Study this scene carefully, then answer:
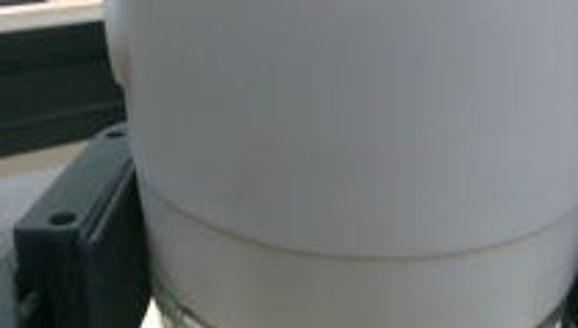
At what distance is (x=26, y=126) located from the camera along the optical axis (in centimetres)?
27.3

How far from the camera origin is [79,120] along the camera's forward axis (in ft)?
0.93

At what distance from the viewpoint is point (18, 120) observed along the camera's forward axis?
0.885 ft

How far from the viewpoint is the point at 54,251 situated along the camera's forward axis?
6.8 cm

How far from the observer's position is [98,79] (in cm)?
28.2
